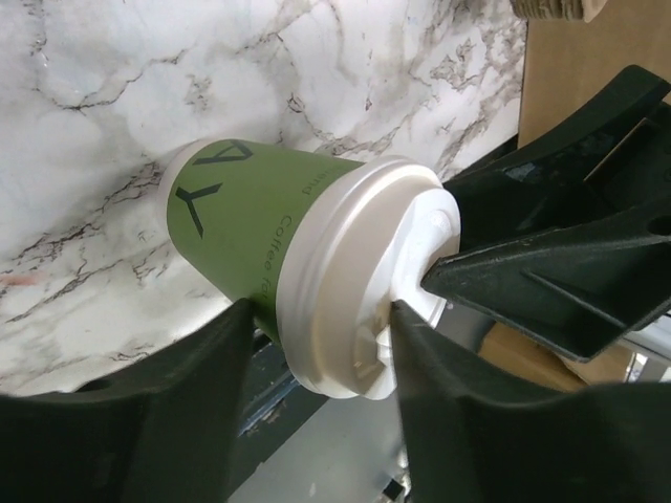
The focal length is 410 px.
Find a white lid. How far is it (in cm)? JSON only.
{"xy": [369, 238], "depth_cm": 12.6}
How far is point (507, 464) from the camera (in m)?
0.055
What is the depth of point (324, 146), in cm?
26.4
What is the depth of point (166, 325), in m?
0.222
